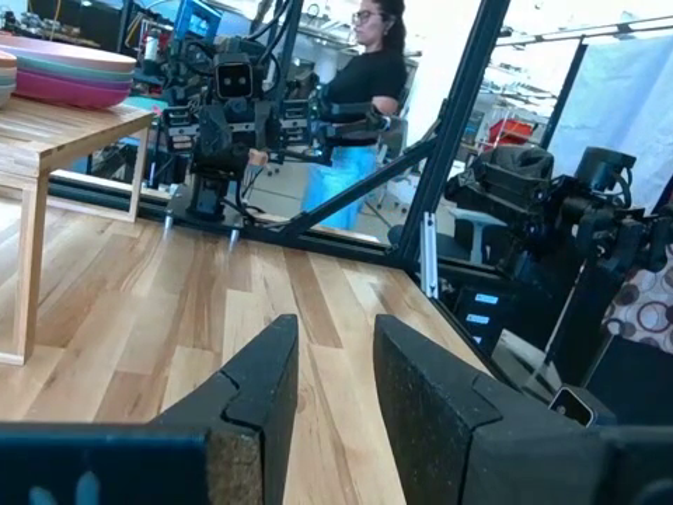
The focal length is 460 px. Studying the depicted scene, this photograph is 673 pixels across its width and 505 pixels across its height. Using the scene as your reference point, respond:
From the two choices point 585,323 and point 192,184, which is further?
point 585,323

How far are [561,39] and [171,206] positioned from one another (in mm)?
3533

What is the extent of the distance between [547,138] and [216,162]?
2537mm

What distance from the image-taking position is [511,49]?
3719 mm

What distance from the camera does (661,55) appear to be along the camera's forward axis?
223.2 cm

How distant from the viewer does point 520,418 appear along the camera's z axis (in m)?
0.062

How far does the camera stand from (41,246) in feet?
1.040

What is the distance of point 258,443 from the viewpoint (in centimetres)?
5.3

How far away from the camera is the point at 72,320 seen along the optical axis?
405 mm

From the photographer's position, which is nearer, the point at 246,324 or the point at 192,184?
the point at 246,324

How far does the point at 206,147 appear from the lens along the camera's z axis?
0.561m

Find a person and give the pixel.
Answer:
[375, 56]

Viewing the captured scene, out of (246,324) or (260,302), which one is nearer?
(246,324)

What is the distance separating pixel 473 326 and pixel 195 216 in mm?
559

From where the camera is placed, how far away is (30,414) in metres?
0.292

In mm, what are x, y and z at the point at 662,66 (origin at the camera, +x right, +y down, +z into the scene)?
(1502, -859, 2215)

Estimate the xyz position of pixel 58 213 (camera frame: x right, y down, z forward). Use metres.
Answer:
(-0.408, -0.057, 0.631)

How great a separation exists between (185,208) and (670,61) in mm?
2421
